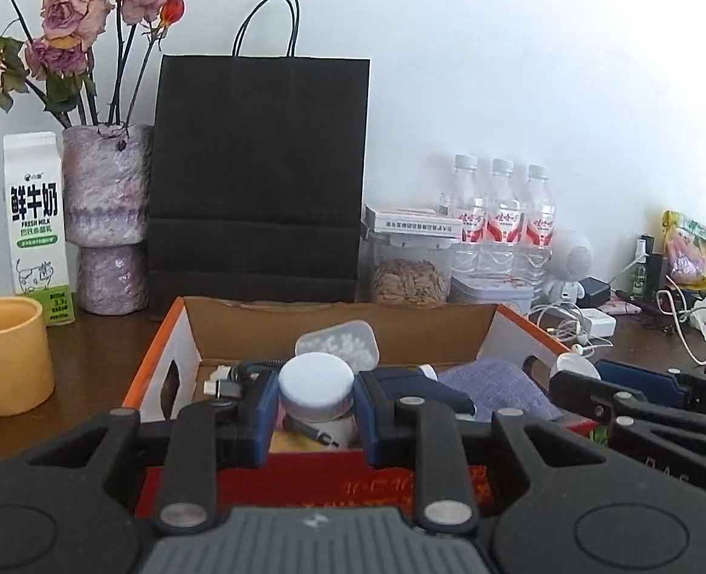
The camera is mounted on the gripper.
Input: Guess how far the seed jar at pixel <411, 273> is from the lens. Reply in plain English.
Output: Measured from the camera, the seed jar at pixel <411, 273> is 56.1 centimeters away.
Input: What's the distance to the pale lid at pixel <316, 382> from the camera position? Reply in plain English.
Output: The estimated depth of the pale lid at pixel <316, 382> from the camera is 12.9 centimeters.
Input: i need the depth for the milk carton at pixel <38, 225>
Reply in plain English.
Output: Looking through the camera, the milk carton at pixel <38, 225> is about 42.5 centimeters away.
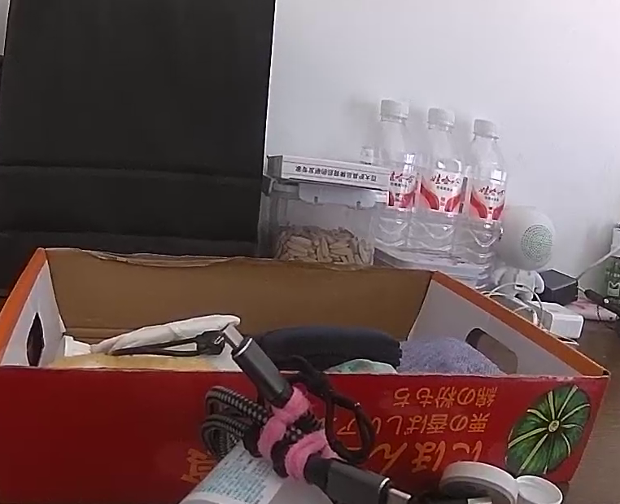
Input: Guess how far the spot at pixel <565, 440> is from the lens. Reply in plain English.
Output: Measured from the camera, the spot at pixel <565, 440> is 31.9 centimeters away.
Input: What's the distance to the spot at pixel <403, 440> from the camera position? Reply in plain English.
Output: The estimated depth of the spot at pixel <403, 440> from the camera is 28.2 centimeters.
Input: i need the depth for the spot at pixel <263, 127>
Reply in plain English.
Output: Looking through the camera, the spot at pixel <263, 127> is about 57.0 centimeters away.
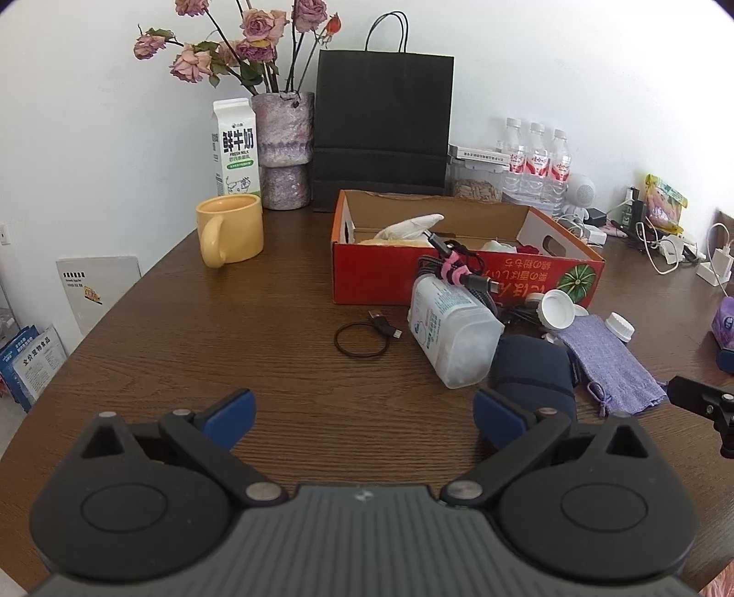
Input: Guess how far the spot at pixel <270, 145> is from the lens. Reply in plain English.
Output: Measured from the camera, the spot at pixel <270, 145> is 58.1 centimeters away.
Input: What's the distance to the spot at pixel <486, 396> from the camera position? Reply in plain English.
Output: The estimated depth of the spot at pixel <486, 396> from the camera is 12.3 centimeters.
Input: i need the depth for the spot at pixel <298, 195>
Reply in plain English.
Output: Looking through the camera, the spot at pixel <298, 195> is about 66.3 centimeters away.
